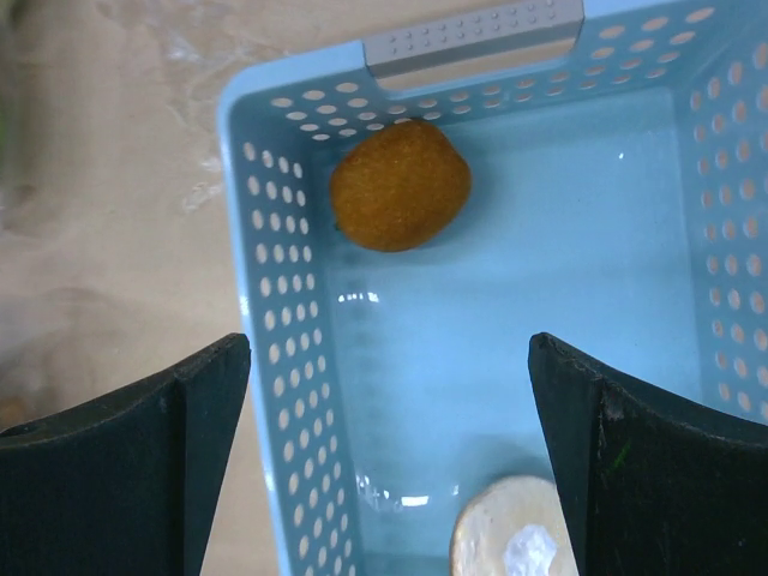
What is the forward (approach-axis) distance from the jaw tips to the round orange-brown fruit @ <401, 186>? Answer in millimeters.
Roughly 88 millimeters ahead of the tips.
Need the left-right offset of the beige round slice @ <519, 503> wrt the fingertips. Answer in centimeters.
From here, 6.2 centimeters right.
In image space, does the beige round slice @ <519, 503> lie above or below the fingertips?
The beige round slice @ <519, 503> appears below the fingertips in the image.
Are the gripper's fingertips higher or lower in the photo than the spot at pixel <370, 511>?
The gripper's fingertips are higher in the photo.
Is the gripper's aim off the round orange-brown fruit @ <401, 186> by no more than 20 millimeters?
yes
